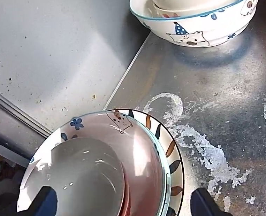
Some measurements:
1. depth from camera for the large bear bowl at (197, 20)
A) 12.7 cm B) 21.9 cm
B
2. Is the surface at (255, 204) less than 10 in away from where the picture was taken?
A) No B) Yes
B
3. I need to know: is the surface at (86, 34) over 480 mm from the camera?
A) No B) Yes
A
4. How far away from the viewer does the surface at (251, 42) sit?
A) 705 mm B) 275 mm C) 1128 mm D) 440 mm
B
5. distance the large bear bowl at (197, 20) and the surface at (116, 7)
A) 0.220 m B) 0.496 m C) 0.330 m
A
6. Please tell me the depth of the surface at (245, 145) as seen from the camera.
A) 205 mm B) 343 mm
A
